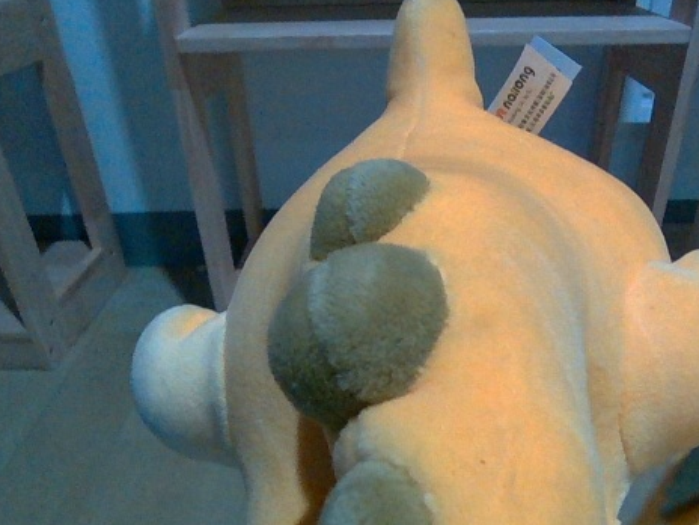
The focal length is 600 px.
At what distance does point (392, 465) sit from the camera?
0.216 ft

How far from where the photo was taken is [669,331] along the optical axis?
0.396 ft

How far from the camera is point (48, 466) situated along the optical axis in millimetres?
800

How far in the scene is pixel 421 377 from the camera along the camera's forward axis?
2.78 inches

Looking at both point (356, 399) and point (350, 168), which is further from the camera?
point (350, 168)

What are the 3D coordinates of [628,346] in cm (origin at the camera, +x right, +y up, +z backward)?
(5.9, -1.8, -12.1)

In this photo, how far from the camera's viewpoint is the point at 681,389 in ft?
0.387

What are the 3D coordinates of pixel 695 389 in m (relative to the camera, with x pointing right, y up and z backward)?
(0.072, -0.026, -0.118)

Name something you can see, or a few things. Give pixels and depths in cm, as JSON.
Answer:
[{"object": "yellow-orange plush animal", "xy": [521, 376], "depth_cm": 7.1}, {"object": "white tag", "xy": [535, 86], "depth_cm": 20.0}]

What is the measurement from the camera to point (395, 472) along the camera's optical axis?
0.213 ft

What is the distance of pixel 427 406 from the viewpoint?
6.9cm

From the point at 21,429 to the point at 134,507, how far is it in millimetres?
249

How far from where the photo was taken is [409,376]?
2.73 inches

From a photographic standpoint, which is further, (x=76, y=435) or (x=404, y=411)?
(x=76, y=435)

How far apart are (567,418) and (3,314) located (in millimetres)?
1105

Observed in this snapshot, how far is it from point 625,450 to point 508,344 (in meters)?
0.070

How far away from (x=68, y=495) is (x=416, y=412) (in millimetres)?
818

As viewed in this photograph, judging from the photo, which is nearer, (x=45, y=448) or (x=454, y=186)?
(x=454, y=186)
